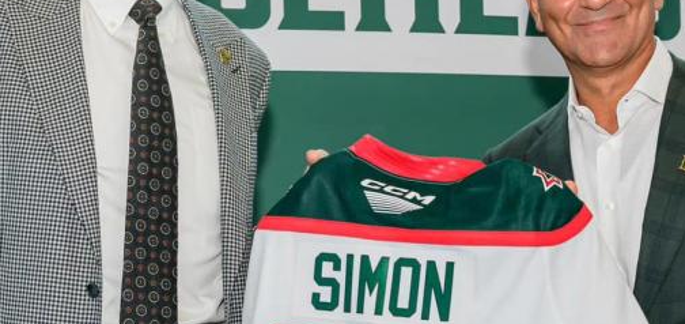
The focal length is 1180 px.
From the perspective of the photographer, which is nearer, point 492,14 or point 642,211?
point 642,211

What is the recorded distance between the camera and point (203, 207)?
187 cm

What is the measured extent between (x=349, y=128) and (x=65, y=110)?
1447 mm

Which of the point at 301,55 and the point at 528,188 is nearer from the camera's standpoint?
the point at 528,188

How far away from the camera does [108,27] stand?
1.88 m

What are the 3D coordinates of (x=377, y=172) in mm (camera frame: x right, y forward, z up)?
(56, 1883, -16)

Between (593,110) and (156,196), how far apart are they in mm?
799

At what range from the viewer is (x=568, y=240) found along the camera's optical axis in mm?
1727

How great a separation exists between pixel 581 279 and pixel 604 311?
0.06 metres

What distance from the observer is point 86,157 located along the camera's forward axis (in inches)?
68.6

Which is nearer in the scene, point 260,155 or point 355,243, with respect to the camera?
point 355,243

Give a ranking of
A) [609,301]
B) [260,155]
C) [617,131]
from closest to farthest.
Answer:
1. [609,301]
2. [617,131]
3. [260,155]

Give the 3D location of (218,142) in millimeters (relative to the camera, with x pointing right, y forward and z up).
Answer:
(-200, 1909, 32)

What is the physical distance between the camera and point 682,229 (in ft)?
6.12

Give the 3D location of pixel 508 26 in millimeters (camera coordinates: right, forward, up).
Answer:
(455, 3207, 369)

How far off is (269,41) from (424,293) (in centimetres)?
144

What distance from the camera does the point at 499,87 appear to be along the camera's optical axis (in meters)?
3.21

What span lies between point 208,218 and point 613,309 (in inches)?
25.2

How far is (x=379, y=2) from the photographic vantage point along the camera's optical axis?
3150 millimetres

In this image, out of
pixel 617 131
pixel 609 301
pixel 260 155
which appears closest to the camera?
pixel 609 301

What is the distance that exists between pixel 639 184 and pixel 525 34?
1293 millimetres

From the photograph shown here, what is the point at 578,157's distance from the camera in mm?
2079

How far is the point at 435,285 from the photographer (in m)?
1.80
